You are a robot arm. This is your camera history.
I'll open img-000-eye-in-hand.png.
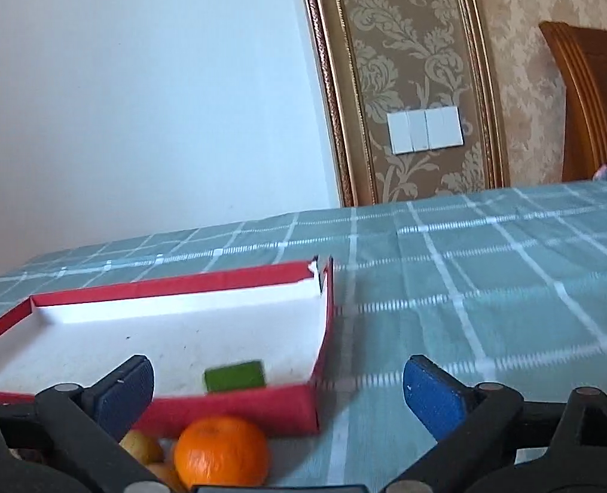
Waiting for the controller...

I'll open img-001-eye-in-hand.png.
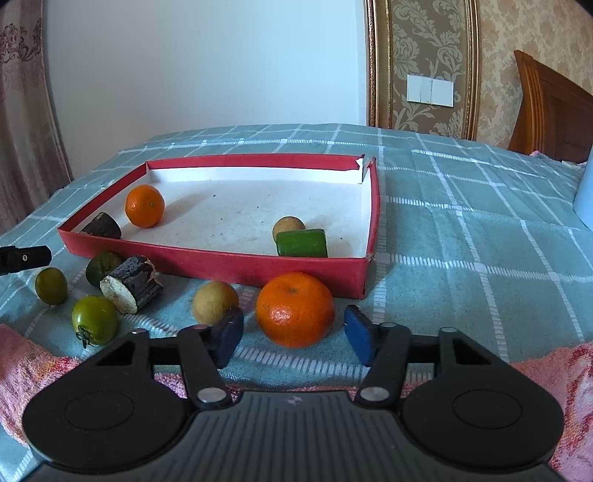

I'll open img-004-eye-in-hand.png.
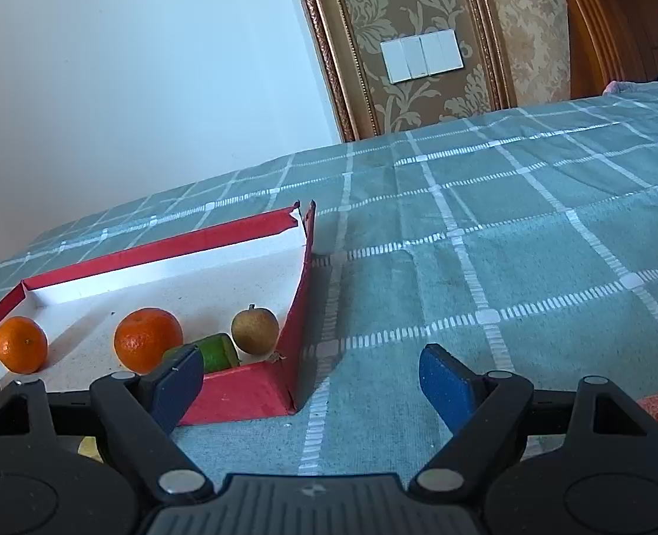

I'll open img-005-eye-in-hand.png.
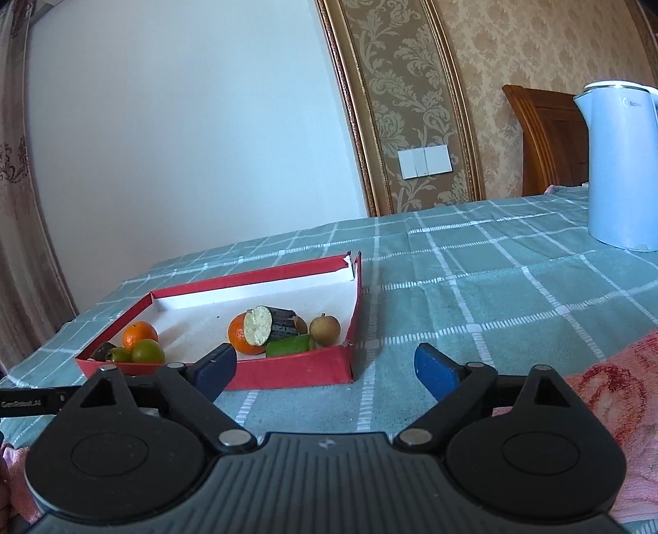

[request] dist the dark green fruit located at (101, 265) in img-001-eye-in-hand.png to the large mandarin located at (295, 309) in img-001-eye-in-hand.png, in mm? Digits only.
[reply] 163
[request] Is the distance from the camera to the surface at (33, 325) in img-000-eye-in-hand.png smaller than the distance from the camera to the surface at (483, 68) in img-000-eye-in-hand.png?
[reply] Yep
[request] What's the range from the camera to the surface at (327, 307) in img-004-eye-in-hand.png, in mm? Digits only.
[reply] 275
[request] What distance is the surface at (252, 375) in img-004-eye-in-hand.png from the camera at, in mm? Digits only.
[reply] 186
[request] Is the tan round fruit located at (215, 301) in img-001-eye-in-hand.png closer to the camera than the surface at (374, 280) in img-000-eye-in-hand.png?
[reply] Yep
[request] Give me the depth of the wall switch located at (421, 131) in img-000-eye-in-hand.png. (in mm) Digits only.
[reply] 931
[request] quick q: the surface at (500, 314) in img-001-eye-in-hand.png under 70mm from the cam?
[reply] Nope
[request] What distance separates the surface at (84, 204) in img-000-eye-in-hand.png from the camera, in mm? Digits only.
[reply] 940
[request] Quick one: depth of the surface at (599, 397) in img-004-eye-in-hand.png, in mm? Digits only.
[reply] 79
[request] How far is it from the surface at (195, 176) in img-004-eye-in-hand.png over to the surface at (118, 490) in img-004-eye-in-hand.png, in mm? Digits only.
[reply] 942
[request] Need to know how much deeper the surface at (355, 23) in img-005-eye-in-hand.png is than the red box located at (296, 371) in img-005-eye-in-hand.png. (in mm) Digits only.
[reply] 500
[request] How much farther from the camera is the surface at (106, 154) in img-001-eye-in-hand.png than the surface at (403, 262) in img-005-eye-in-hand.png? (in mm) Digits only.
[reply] 471
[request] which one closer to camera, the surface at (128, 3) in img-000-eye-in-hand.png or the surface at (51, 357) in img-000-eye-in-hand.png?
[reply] surface at (51, 357) in img-000-eye-in-hand.png
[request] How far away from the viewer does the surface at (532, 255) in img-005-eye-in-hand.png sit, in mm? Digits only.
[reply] 326
